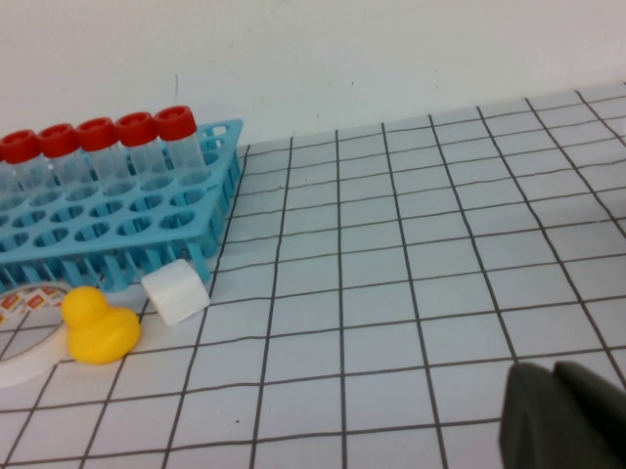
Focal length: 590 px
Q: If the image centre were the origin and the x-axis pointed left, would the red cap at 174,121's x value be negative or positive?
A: Positive.
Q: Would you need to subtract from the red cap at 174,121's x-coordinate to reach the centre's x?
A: No.
